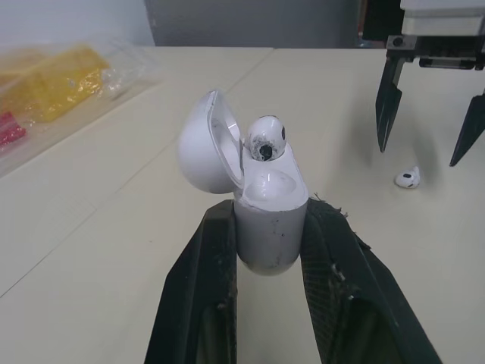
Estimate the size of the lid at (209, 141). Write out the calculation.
True span ≈ 2.8 cm
Edges: (208, 93), (211, 193)
Span in pixels = √((211 - 208)² + (193 - 93)²) = 100 px
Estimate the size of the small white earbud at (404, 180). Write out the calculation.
True span ≈ 2.2 cm
Edges: (396, 184), (419, 175)
Span in pixels = √((419 - 396)² + (184 - 175)²) = 25 px
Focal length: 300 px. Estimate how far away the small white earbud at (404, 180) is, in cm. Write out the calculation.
Depth = focal length × true span / span in pixels = 300 × 2.2 / 25 = 26.4 cm
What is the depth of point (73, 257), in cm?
23.1
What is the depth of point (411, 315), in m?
0.059
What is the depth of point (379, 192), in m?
0.247
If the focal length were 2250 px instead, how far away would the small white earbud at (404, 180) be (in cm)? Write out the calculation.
Depth = focal length × true span / span in pixels = 2250 × 2.2 / 25 = 198.0 cm
